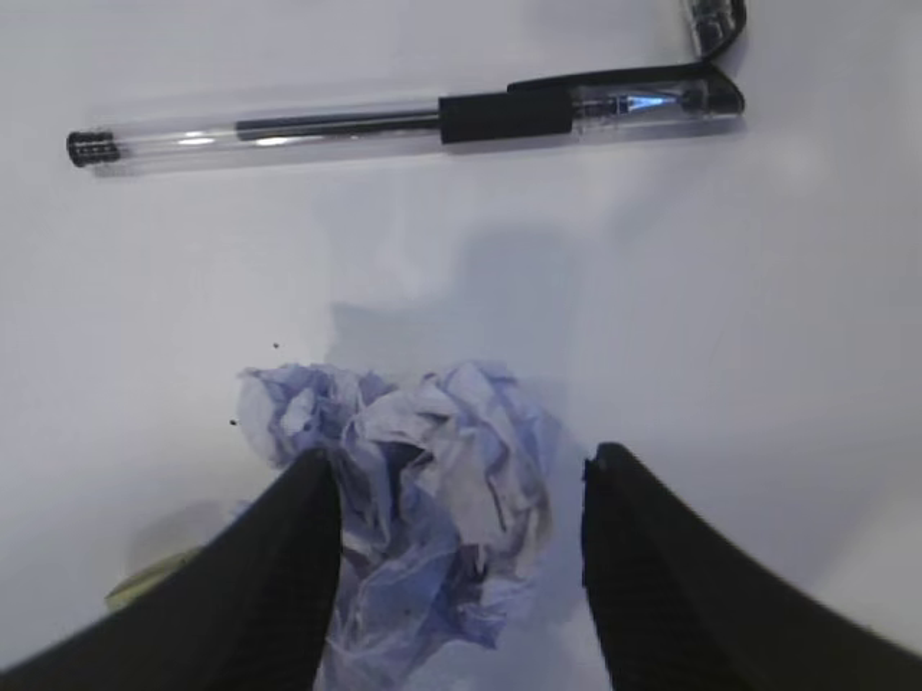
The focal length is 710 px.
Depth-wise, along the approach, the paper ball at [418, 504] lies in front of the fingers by 0.4 inches.
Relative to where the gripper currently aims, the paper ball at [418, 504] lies 0.3 inches left and 0.7 inches down.
